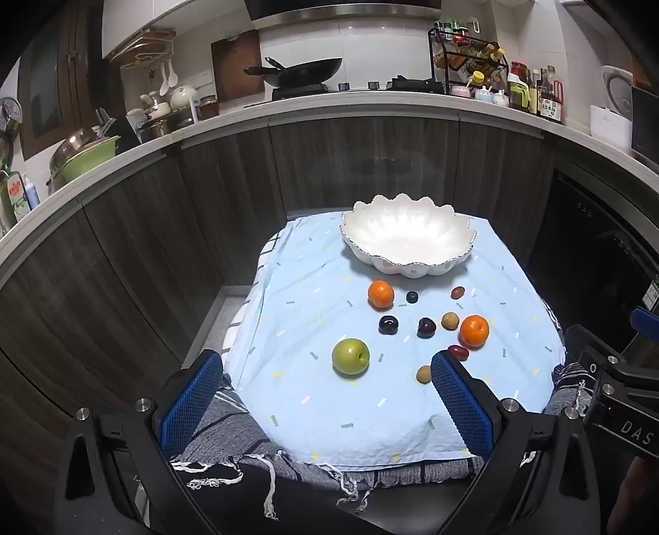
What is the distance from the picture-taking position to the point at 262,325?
15.86 inches

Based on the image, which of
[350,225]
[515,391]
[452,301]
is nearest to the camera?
[515,391]

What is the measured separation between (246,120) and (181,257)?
1.758 feet

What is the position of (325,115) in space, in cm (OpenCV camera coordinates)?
(0.0, -48.5, 63.4)

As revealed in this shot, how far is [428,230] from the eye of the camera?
1.845 ft

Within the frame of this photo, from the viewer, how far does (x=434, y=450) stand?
239mm

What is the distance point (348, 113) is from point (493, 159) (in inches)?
19.48

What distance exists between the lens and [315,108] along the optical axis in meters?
0.620

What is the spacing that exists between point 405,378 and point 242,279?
94.0 cm

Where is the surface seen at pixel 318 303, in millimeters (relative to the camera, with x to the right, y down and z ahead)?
(-14, 40, 433)

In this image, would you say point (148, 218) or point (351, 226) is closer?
point (351, 226)

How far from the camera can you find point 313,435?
0.853ft

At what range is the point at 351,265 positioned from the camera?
50.5 cm

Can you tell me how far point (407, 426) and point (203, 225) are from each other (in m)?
0.981

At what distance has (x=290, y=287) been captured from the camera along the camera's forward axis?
0.468m

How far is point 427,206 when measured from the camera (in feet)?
1.869

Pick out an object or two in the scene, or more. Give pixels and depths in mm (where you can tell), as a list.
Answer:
- wok (307,72): 692 mm
- spice rack (468,58)
- curved worktop (330,109): 620 mm

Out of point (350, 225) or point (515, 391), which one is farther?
point (350, 225)
